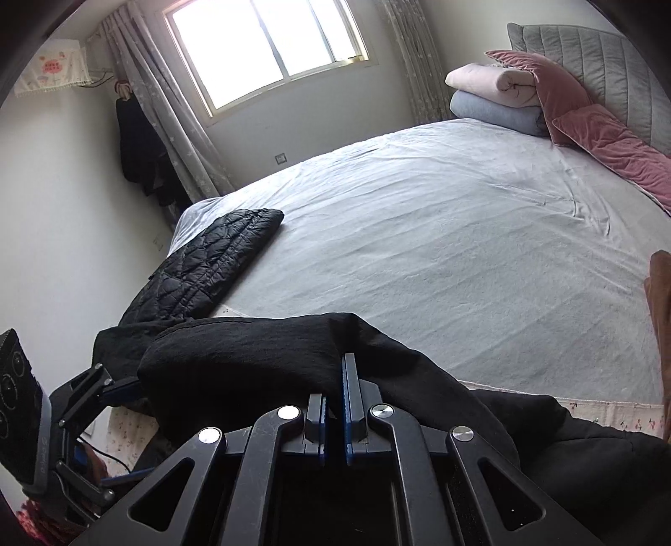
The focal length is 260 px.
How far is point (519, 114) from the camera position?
2.211 feet

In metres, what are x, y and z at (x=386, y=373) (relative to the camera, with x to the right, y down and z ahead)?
(0.027, 0.041, 0.136)

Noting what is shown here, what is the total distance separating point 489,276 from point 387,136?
0.962 meters

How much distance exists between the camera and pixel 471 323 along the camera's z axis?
30.6 cm

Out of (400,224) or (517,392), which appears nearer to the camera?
(517,392)

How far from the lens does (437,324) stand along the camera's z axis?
32.5 cm

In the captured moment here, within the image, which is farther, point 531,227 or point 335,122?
point 335,122

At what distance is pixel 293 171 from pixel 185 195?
113.4 cm

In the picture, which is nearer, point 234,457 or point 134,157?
point 234,457

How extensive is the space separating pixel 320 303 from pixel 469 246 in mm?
272

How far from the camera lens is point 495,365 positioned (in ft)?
0.845

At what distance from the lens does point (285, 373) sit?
112 millimetres

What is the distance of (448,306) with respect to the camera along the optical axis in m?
0.337

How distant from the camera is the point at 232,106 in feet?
4.897

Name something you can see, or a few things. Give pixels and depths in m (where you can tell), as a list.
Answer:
- wide bed (440, 235): 0.441 m
- black quilted jacket (218, 261): 0.552 m
- window (269, 46)

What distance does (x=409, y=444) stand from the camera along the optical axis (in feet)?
0.213

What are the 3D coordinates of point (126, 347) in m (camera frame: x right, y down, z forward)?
(-0.427, 0.104, 0.394)

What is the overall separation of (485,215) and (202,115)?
2.063 meters
